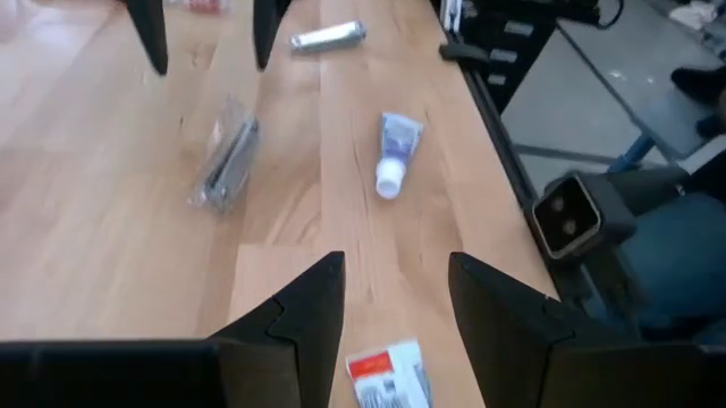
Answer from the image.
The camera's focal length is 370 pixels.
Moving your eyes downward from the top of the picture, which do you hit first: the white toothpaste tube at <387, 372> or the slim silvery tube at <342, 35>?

the slim silvery tube

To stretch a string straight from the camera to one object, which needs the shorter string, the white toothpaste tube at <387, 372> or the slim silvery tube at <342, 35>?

the white toothpaste tube

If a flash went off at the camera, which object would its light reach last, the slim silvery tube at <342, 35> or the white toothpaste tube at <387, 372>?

the slim silvery tube

